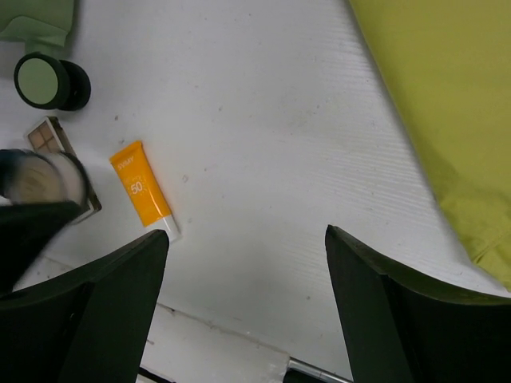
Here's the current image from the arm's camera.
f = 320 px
my fingertips and the yellow-green garment @ 441,51, less than 40 cm apart? Return JSON.
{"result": true}
